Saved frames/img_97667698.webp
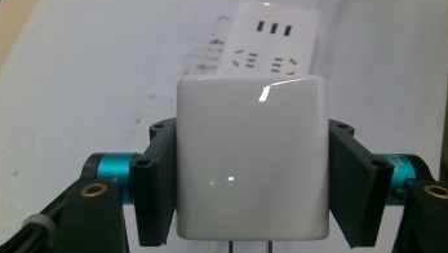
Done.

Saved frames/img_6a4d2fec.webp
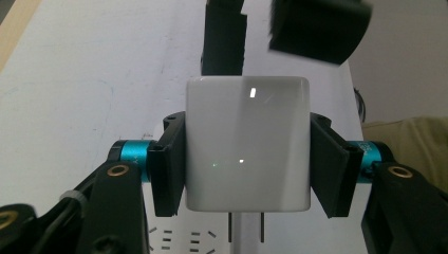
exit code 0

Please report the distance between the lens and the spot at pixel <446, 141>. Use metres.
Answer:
0.329m
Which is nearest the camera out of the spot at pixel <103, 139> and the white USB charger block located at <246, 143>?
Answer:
the white USB charger block located at <246, 143>
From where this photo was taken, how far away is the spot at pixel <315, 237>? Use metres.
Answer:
0.208m
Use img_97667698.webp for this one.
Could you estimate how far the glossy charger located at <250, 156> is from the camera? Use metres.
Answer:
0.090m
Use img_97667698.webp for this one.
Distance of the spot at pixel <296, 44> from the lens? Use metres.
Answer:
0.278m
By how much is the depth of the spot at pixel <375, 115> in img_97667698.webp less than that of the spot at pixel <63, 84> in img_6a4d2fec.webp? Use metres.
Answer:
0.051m
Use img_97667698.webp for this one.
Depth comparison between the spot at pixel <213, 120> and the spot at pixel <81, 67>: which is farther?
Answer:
the spot at pixel <81, 67>
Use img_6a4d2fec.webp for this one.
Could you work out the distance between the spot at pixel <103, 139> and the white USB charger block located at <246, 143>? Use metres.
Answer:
0.254m
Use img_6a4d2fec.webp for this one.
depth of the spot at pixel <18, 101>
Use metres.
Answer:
0.322m
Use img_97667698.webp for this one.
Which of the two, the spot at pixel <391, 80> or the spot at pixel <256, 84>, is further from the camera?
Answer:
the spot at pixel <391, 80>
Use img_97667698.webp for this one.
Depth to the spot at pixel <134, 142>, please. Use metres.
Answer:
0.294m
